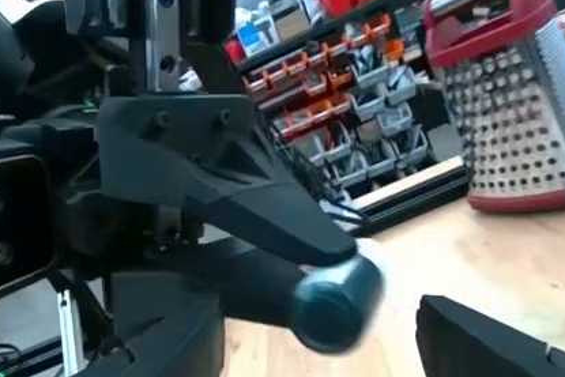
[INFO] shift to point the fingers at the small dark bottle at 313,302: 0.2 centimetres left, 0.4 centimetres up
